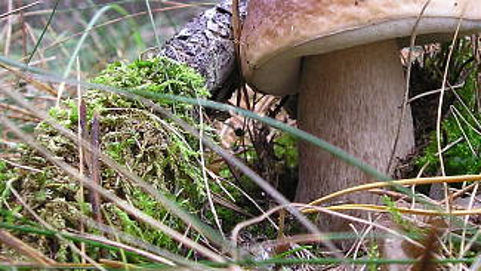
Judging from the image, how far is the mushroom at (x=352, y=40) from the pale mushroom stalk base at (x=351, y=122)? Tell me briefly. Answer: Around 5.4 cm, point to point.
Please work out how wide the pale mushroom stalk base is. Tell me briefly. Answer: That'd be about 4.8 cm.
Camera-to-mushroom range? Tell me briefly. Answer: 29.5 cm or so.
